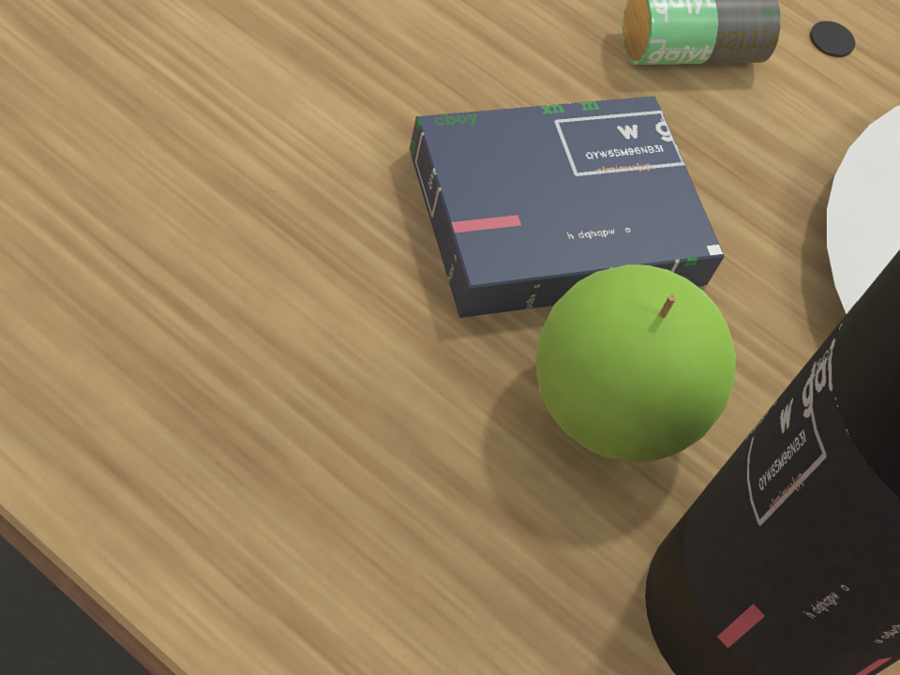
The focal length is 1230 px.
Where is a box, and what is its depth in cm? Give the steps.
Location: (557, 200)
Endpoints: (430, 218), (692, 183)
Apparent size = √((692 − 430)² + (218 − 183)²) = 264 px
Real size ≈ 10.6 cm
Depth = focal length × real size ÷ apparent size = 1230 × 10.6 ÷ 264 = 49.4 cm
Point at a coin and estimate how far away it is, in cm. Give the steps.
Location: (832, 38)
Endpoints: (811, 28), (853, 49)
Apparent size = √((853 − 811)² + (49 − 28)²) = 47 px
Real size ≈ 2.2 cm
Depth = focal length × real size ÷ apparent size = 1230 × 2.2 ÷ 47 = 57.6 cm
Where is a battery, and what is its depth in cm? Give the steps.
Location: (700, 31)
Endpoints: (622, 32), (779, 32)
Apparent size = 779 − 622 = 157 px
Real size ≈ 6.8 cm
Depth = focal length × real size ÷ apparent size = 1230 × 6.8 ÷ 157 = 53.3 cm
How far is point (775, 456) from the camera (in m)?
0.321
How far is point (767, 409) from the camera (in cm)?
46.7
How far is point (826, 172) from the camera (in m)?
0.536
